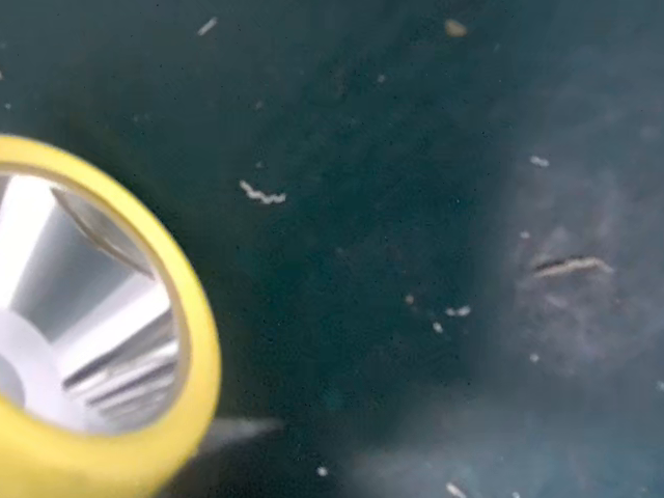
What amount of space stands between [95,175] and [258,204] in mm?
24

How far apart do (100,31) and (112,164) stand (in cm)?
1.8

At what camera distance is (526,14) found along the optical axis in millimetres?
90

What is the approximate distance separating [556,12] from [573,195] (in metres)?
0.02

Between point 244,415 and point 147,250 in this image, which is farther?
point 244,415

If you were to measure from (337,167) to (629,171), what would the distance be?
3.4cm

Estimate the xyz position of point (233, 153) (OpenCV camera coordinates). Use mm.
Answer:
(-14, -13, 98)

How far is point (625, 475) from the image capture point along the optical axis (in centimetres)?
11.6

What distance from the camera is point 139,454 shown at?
0.08 meters

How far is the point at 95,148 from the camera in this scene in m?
0.10

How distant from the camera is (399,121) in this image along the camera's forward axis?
96mm

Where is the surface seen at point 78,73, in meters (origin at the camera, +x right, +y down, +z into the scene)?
(-0.036, -0.023, 0.094)

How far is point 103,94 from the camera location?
0.10 metres

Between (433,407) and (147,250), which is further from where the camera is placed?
(433,407)

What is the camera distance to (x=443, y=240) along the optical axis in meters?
0.10

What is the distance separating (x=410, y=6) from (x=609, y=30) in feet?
0.07

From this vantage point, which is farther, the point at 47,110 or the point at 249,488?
the point at 249,488

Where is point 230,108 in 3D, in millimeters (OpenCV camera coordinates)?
(-14, -18, 95)

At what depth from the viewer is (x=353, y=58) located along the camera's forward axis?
0.304 feet

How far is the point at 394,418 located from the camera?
0.374 feet

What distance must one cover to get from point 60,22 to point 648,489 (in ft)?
0.34
